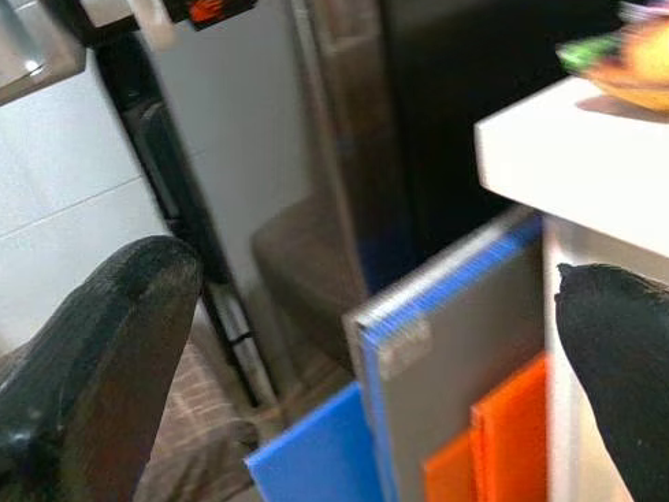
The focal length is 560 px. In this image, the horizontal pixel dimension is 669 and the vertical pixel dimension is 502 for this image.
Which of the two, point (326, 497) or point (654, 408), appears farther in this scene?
point (326, 497)

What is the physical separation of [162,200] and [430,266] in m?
0.597

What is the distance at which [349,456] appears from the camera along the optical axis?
1.303ft

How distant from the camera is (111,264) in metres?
0.083

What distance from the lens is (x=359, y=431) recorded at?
39.0cm

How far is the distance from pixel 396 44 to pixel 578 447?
0.949 ft

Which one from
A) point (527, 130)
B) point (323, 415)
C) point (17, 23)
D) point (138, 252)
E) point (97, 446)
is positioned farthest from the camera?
point (323, 415)

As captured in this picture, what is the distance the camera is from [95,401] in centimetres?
6.4

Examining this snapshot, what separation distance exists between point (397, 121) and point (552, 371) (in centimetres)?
19.6

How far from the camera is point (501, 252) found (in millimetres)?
325

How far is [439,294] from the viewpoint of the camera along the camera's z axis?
311mm

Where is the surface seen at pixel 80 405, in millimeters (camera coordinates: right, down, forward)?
(-28, 17, 61)

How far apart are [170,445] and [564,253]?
517 millimetres

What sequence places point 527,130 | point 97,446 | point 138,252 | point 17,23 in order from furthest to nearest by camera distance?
point 527,130 > point 17,23 > point 138,252 > point 97,446

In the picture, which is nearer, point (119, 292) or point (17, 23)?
point (119, 292)

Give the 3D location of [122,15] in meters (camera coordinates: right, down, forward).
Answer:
(-0.078, -0.086, 0.199)

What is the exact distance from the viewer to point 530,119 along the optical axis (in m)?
0.276

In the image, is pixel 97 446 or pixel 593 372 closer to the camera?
pixel 97 446

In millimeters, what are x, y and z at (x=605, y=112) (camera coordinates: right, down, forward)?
(130, -66, 262)

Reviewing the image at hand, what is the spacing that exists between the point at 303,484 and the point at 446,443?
0.102 m

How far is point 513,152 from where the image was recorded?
26.9 centimetres

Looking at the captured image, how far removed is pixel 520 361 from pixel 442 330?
0.288ft

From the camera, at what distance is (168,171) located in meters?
0.812
